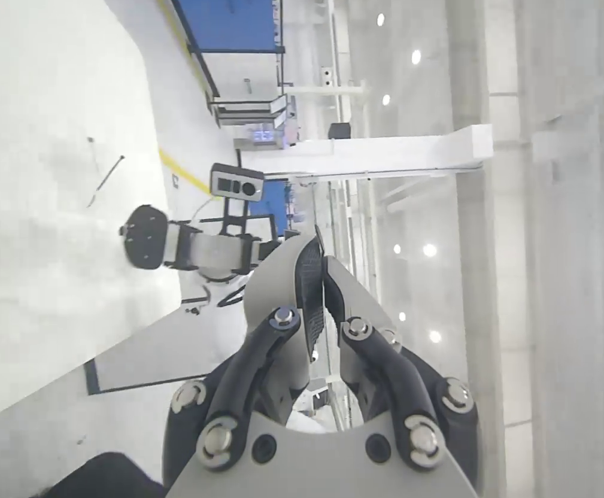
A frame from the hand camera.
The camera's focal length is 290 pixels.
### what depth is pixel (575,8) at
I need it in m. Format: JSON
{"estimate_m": 2.01}

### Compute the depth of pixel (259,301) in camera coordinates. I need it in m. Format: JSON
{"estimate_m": 0.11}

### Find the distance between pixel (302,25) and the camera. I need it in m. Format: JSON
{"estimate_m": 4.01}

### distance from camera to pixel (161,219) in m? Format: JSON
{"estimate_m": 0.28}

